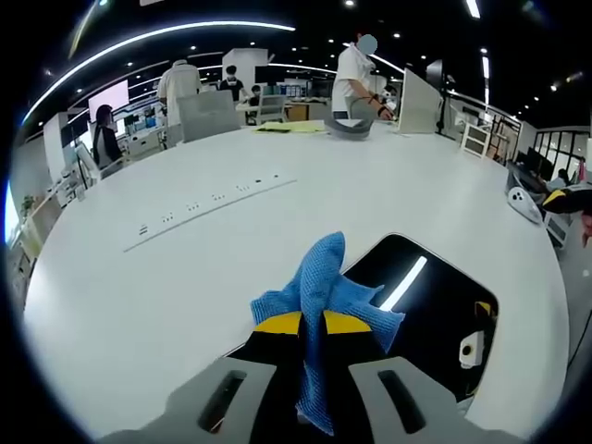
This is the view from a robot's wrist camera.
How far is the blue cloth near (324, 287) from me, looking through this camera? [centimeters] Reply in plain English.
From the viewpoint of this photo, the blue cloth near (324, 287) is 12.5 centimeters away.
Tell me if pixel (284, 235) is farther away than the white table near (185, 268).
Yes.
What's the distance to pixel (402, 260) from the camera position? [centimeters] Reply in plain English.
The camera sees pixel (402, 260) at a depth of 17.2 centimeters.
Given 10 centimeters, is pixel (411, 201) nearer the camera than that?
No.
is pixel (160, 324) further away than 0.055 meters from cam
Yes.
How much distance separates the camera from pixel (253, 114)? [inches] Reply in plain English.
The range from the camera to pixel (253, 114) is 113.2 inches.
